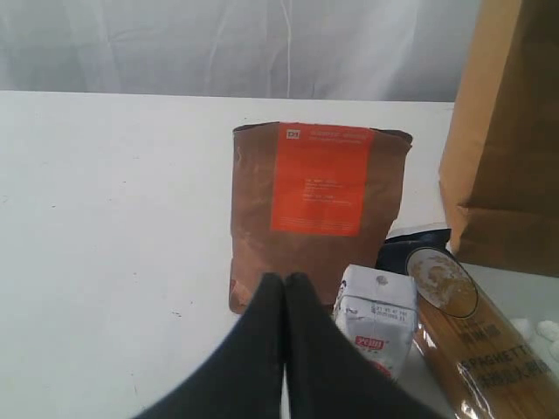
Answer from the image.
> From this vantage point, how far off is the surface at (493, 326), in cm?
34.0 centimetres, roughly.
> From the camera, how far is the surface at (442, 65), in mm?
762 millimetres.
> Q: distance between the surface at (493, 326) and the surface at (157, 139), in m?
Just about 0.469 metres.
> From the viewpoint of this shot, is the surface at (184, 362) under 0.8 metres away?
yep
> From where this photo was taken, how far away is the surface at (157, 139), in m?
Around 0.610 metres.
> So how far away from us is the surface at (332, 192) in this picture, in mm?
That's 308 millimetres.
